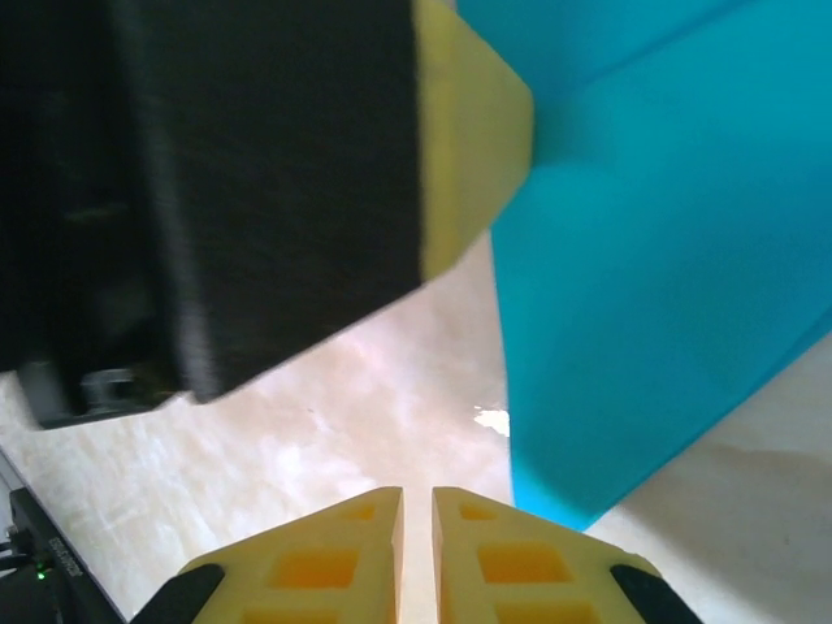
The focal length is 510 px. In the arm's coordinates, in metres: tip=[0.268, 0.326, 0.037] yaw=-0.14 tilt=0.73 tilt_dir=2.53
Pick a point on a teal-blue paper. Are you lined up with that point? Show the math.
Teal-blue paper: pixel (663, 241)
Spot straight below the gripper: (493, 461)
Offset right in the image ~ 0.032 m
Offset up in the image ~ 0.049 m
Image right, in the arm's axes = (cos(yaw), sin(yaw)) = (cos(-0.14), sin(-0.14)) = (0.990, -0.140)
Image up, in the arm's axes = (-sin(yaw), cos(yaw)) = (0.140, 0.990)
Move = offset right * image right + offset up * image up = 0.032 * (0.990, -0.140) + 0.049 * (0.140, 0.990) = (0.039, 0.044) m
New position = tip + move = (0.268, 0.326) + (0.039, 0.044) = (0.307, 0.370) m
Distance to move = sqrt(0.039**2 + 0.044**2) = 0.059 m
Lined up (within 0.02 m)? 0.059 >= 0.02, so no
